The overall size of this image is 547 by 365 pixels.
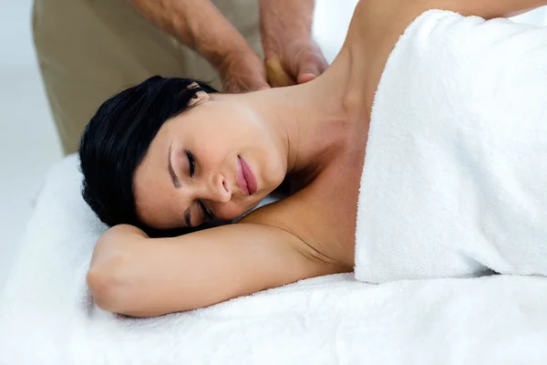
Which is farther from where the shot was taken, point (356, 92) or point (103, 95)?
point (103, 95)

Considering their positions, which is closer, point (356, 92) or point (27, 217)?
point (356, 92)

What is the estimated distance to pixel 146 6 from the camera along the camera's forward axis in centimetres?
142

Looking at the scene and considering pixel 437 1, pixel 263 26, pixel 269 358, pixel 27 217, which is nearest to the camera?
pixel 269 358

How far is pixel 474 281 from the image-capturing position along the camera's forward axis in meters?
0.84

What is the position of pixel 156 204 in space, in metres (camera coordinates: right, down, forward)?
(-0.20, 0.04, 1.00)

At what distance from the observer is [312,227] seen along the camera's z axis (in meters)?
1.06

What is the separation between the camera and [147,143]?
1.00m

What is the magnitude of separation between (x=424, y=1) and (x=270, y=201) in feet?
1.66

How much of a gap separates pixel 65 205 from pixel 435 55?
0.75m

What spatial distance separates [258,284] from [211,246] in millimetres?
98

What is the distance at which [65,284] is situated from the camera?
0.92m

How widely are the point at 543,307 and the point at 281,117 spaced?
550 millimetres

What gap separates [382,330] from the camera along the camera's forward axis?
2.58ft

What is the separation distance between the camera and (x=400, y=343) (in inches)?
29.6

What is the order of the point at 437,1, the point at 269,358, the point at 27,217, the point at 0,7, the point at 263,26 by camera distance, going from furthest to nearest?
the point at 0,7 > the point at 27,217 > the point at 263,26 > the point at 437,1 > the point at 269,358

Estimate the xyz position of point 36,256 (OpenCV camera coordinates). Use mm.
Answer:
(-406, 127, 1002)

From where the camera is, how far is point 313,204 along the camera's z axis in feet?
3.52

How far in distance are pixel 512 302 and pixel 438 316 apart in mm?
105

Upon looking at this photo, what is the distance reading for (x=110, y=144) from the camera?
3.34ft

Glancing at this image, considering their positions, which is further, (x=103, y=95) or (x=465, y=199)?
(x=103, y=95)

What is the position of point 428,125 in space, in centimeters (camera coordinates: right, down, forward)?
(24, -9, 90)

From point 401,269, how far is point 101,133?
57 centimetres
